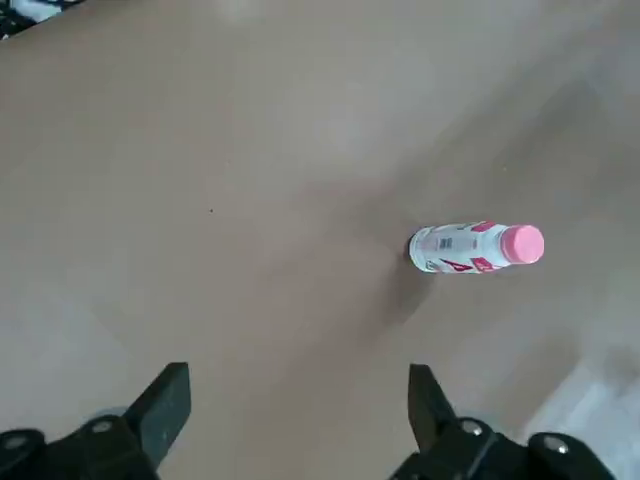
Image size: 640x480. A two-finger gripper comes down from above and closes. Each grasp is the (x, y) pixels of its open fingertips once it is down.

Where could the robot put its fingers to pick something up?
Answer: [[498, 217], [501, 274]]

